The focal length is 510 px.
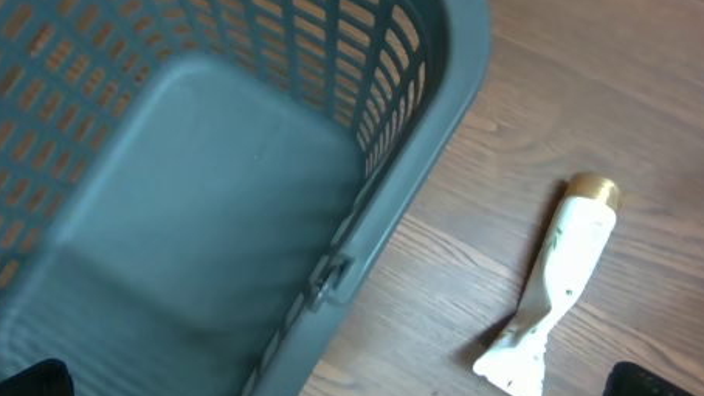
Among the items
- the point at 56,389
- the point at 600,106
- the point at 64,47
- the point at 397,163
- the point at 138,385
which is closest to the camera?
the point at 56,389

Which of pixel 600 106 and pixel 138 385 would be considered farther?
pixel 600 106

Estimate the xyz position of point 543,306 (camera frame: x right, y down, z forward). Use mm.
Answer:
(171, 97, 455)

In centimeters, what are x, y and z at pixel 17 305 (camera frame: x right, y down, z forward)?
(-31.0, 9.9, 44.9)

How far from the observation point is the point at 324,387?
0.46 metres

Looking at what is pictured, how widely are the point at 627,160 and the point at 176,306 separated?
45.6cm

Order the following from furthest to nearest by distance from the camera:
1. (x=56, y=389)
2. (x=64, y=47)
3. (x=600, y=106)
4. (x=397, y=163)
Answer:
(x=600, y=106), (x=64, y=47), (x=397, y=163), (x=56, y=389)

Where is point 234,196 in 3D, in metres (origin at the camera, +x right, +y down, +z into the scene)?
(-0.113, -0.001, 0.479)

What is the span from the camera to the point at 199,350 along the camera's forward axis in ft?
1.49

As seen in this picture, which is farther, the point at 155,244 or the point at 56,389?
the point at 155,244

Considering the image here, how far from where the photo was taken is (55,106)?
0.40m

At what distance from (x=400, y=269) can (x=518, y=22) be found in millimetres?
282

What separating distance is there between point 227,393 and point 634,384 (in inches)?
16.61

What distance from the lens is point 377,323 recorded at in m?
0.47

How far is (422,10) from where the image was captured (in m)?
0.25

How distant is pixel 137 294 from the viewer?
18.13 inches

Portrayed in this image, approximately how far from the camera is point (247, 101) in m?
0.49

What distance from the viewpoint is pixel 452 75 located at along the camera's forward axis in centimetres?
21.4

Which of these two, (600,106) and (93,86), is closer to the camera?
(93,86)

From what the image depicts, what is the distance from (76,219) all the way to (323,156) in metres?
0.24

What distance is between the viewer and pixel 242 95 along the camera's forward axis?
0.50 meters

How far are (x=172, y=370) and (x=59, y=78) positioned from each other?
26.7 cm

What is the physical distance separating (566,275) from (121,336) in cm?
40.4
